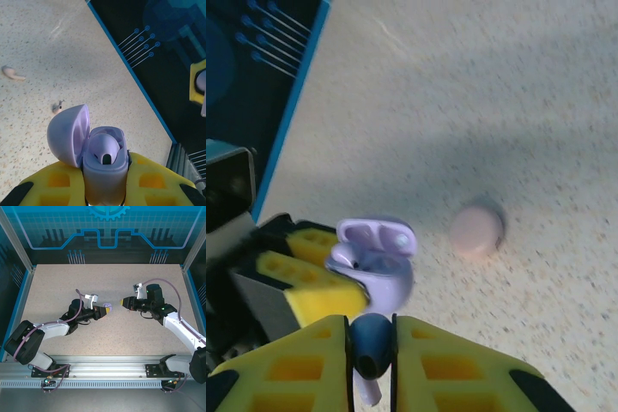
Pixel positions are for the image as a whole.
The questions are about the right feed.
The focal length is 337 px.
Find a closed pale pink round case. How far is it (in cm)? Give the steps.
Position in the image: (477, 229)
Edge pixels: (451, 231), (503, 231)
Size in pixels = 503 - 451 = 52 px
Physical size ≈ 4.5 cm
Depth = focal length * physical size / size in pixels = 337 * 4.5 / 52 = 29.2 cm
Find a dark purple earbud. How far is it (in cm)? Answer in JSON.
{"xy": [371, 343], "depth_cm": 8.1}
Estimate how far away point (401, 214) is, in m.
0.391
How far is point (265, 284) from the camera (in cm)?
16.9
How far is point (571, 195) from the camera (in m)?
0.257
